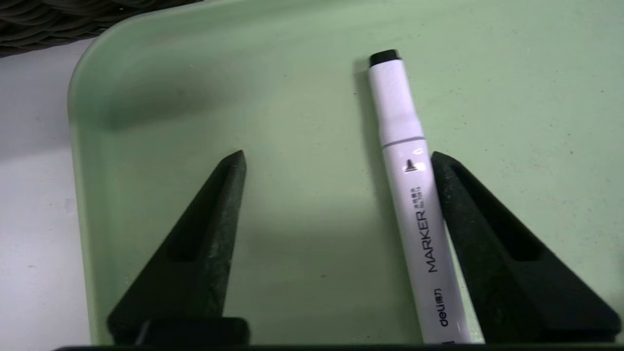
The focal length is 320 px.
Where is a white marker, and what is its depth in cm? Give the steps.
Position in the image: (403, 144)
Edge pixels: (394, 204), (437, 194)
Size in pixels = sqrt((437 - 394)**2 + (204 - 194)**2) = 44 px
Physical size ~ 1.5 cm
Distance from the camera = focal length * physical size / size in pixels = 320 * 1.5 / 44 = 10.9 cm
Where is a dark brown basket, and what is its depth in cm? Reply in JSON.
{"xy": [42, 23], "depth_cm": 12.3}
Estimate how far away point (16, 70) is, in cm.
13.3
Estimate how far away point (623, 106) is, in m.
0.126
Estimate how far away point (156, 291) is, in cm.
6.8
